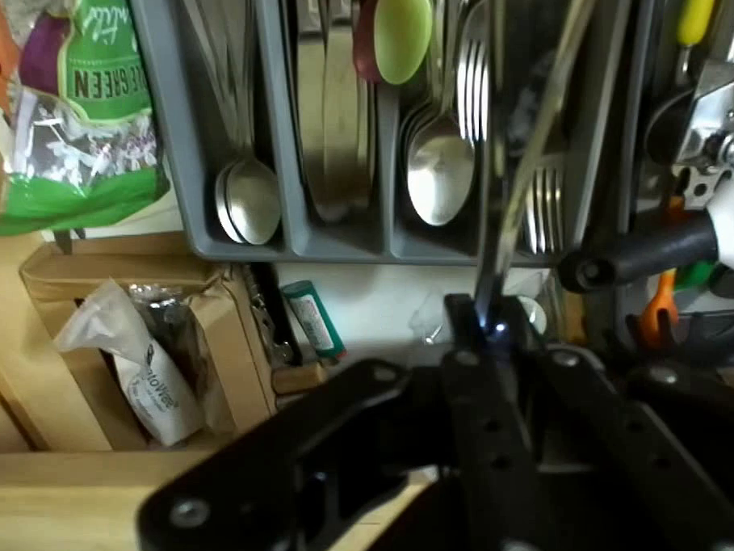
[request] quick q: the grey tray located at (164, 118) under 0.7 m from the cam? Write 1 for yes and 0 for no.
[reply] 1
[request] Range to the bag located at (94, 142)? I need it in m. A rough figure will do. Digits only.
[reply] 0.32
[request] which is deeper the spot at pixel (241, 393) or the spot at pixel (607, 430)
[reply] spot at pixel (241, 393)
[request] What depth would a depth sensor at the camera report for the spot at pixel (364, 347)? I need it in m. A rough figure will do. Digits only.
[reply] 0.49
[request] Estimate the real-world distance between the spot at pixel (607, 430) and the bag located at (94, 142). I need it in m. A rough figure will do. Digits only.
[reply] 0.30
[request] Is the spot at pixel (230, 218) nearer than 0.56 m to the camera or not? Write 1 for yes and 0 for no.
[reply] 1
